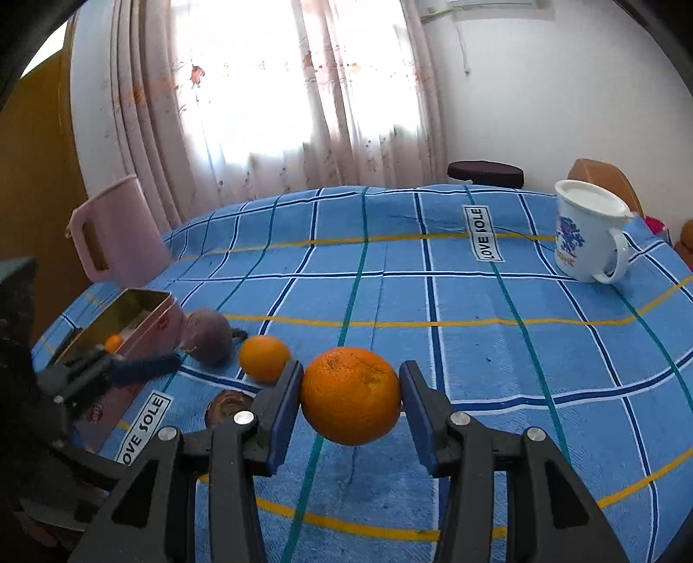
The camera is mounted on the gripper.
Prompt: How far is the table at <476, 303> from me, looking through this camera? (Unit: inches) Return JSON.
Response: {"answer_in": 8.7}

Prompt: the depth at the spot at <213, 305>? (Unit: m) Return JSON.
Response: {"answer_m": 0.294}

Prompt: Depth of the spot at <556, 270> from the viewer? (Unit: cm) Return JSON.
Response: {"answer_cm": 24.2}

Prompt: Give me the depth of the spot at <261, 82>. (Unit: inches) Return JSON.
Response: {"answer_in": 35.6}

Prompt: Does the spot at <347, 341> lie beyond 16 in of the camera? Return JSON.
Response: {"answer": false}

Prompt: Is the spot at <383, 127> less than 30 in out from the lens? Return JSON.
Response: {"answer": false}

